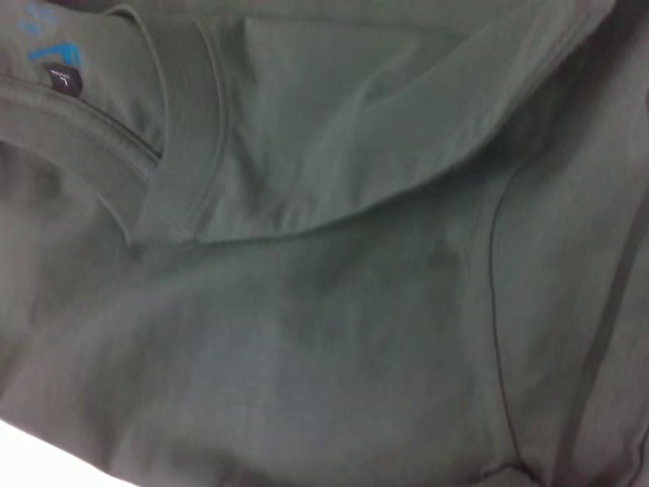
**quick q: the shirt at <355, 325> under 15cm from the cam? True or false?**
false

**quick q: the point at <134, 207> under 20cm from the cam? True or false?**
false

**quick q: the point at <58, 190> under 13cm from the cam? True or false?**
false

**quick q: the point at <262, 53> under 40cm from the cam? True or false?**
true

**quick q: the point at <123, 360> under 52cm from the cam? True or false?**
true

